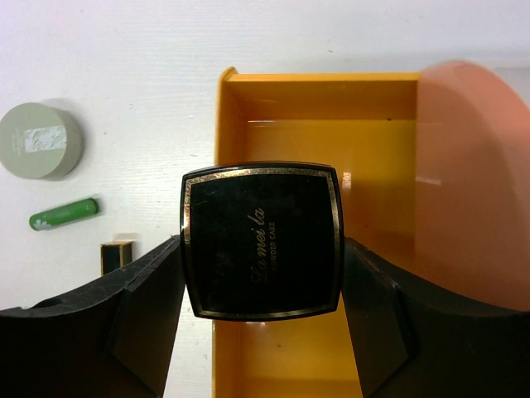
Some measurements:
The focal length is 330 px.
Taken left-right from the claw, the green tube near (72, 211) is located 19.3 centimetres to the left.
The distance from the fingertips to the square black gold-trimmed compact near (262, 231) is 2.0 centimetres.
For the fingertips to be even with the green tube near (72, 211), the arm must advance 12.0 centimetres.
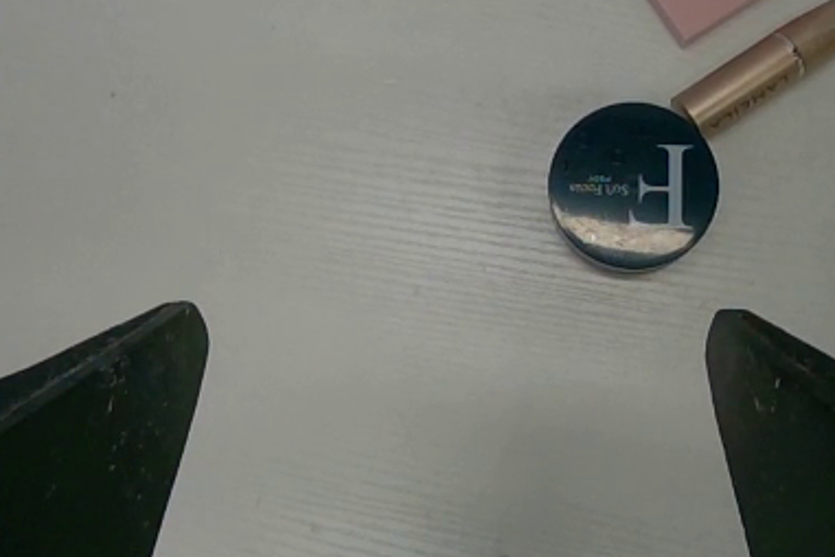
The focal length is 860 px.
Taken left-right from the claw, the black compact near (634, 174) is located 6.0 centimetres to the right.
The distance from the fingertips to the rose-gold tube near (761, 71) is 22.3 centimetres.
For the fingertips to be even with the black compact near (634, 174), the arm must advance 13.5 centimetres.
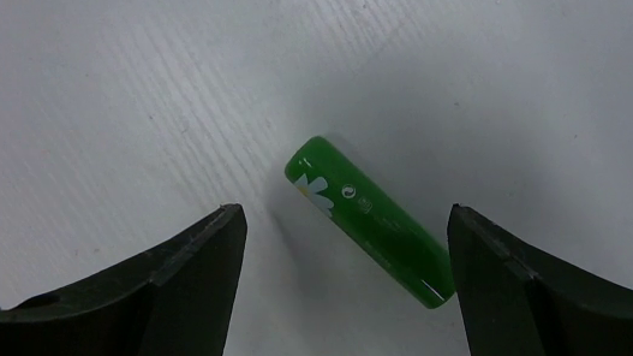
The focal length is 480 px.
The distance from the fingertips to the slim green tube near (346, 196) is 0.5 centimetres.
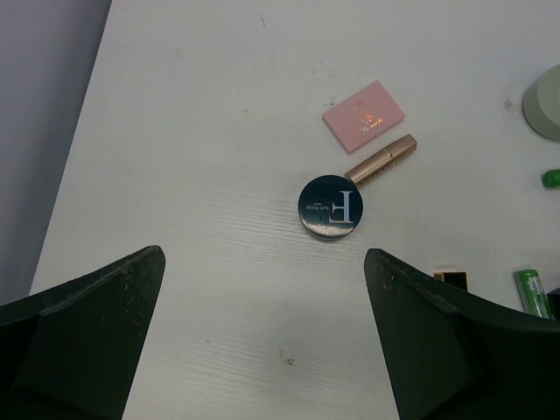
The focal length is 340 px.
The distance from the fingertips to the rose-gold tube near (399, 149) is 25.0 centimetres.
